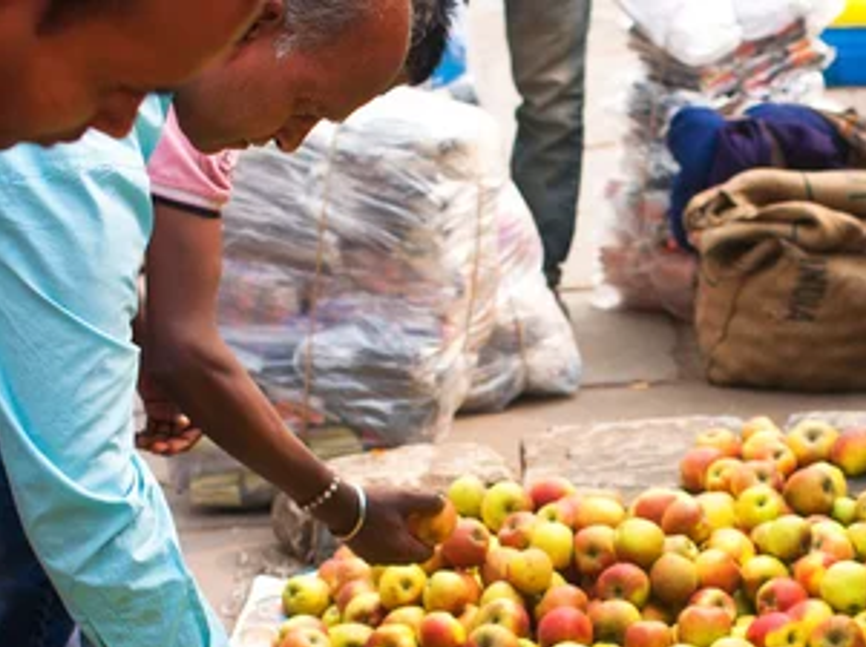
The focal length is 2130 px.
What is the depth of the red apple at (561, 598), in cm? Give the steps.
Endpoints: (535, 606), (588, 600)
Real span ~ 10.5 cm
Span in pixels = sqrt((588 - 535)**2 + (606 - 600)**2) = 53 px
Distance = focal length * real span / span in pixels = 2130 * 10.5 / 53 = 422.0 cm
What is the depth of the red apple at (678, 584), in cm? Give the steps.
Endpoints: (674, 552), (674, 608)
Real span ~ 11.3 cm
Span in pixels = 608 - 552 = 56 px
Distance = focal length * real span / span in pixels = 2130 * 11.3 / 56 = 429.8 cm
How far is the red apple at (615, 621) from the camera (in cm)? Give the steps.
Endpoints: (590, 617), (641, 617)
Real span ~ 10.1 cm
Span in pixels = 641 - 590 = 51 px
Distance = focal length * real span / span in pixels = 2130 * 10.1 / 51 = 421.8 cm
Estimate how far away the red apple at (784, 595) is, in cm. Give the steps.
Endpoints: (755, 595), (808, 595)
Real span ~ 10.4 cm
Span in pixels = 808 - 755 = 53 px
Distance = focal length * real span / span in pixels = 2130 * 10.4 / 53 = 418.0 cm
